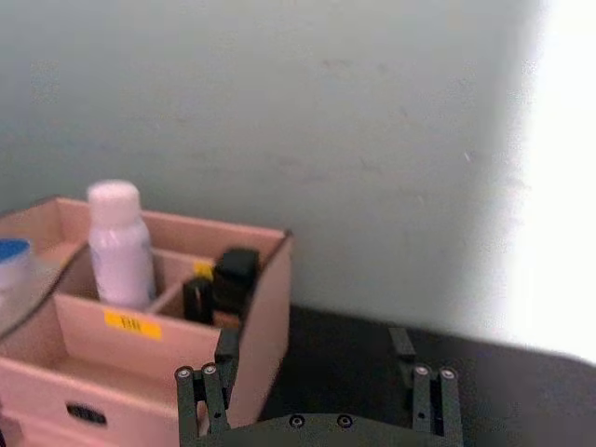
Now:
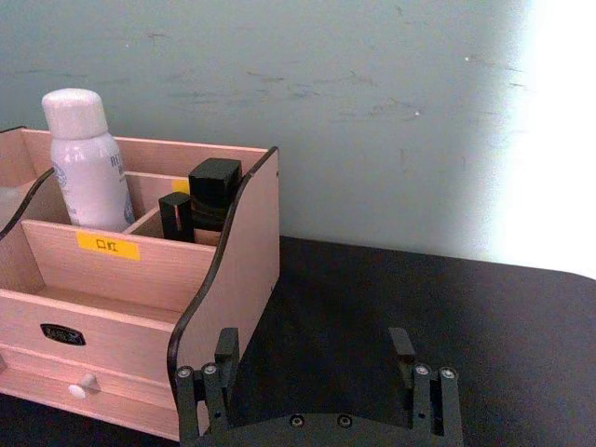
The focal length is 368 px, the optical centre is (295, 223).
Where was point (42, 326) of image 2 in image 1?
[67, 404]
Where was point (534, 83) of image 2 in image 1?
[528, 180]
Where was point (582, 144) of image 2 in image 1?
[575, 236]
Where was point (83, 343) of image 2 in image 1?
[105, 423]
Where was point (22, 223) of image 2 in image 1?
[55, 297]
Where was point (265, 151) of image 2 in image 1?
[280, 236]
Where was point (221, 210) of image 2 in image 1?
[239, 298]
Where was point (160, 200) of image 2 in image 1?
[184, 284]
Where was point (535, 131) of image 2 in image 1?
[530, 222]
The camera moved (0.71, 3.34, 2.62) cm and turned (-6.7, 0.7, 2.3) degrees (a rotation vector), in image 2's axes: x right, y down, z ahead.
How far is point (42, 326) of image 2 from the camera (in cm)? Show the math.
Match in image 1: (67, 404)
Lens distortion: small
Without the rotation = (67, 404) rotated by (6.7, -0.7, -2.3) degrees = (79, 363)
Parallax in x = 79 − 42 = 37 px
Pixels from centre = 79 − 295 = -216 px
Depth = (focal length × move right − pixels from centre × move ahead) ÷ parallax = (368 × 0.71 − (-216) × 2.62) ÷ 37 = (261.28 − (-565.92)) ÷ 37 = 827.2 ÷ 37 = 22.4 cm
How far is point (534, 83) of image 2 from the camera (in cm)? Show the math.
Match in image 1: (528, 180)
Lens distortion: small
Without the rotation = (528, 180) rotated by (6.7, -0.7, -2.3) degrees = (524, 127)
Parallax in y = 127 − 83 = 44 px
Pixels from centre = 127 − 223 = -96 px
Depth = (focal length × move down − pixels from centre × move ahead) ÷ parallax = (368 × 3.34 − (-96) × 2.62) ÷ 44 = (1229.12 − (-251.52)) ÷ 44 = 1480.64 ÷ 44 = 33.7 cm
